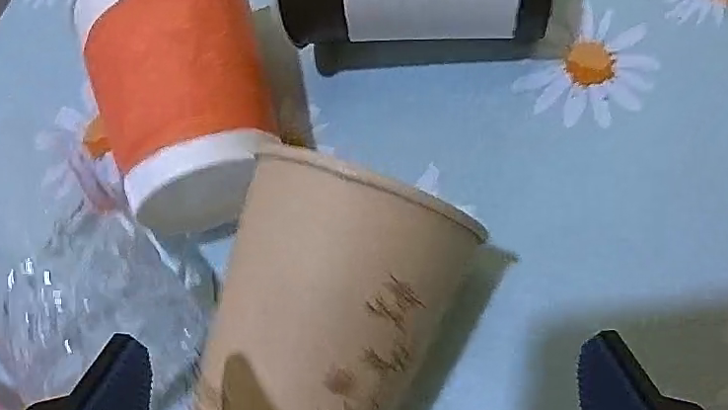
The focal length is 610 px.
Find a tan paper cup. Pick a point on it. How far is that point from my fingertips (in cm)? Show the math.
Where the fingertips would meet: pixel (367, 337), depth ≈ 13.1 cm
Tan paper cup: pixel (346, 265), depth ≈ 14.1 cm
Forward = object depth - fingertip depth = 14.1 - 13.1 = 1.0 cm
Right of the fingertips ≈ -0.5 cm
Down from the fingertips ≈ -1.5 cm
Distance = √(forward² + right² + down²) = √(1.0² + (-0.5)² + (-1.5)²) = 1.9 cm
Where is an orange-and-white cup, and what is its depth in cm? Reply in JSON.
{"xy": [166, 33], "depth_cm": 18.6}
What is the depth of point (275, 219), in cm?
14.8
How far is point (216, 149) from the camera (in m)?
0.177
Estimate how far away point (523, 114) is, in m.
0.213
